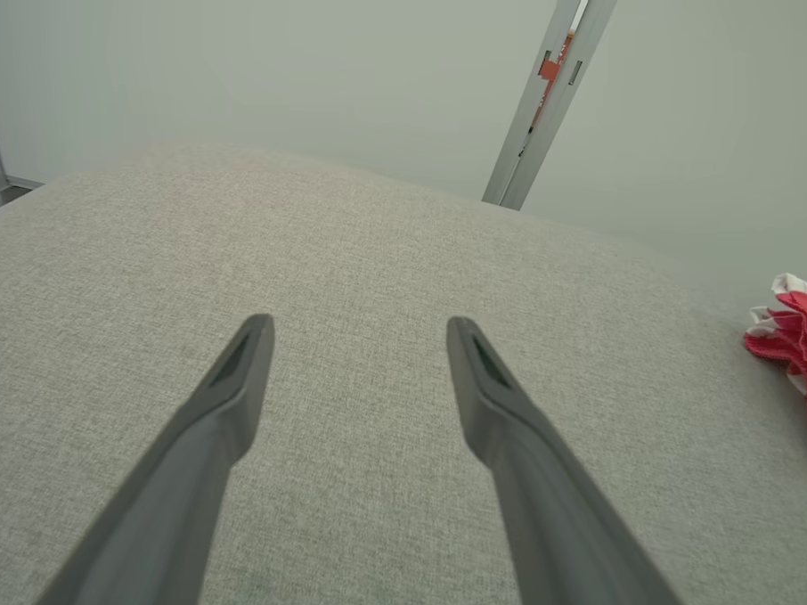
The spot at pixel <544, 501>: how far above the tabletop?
12.4 cm

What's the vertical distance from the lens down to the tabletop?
18.2 cm

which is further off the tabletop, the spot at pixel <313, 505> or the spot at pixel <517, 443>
the spot at pixel <517, 443>

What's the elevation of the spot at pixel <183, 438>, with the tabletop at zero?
11.3 cm

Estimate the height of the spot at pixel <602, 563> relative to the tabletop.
12.8 cm

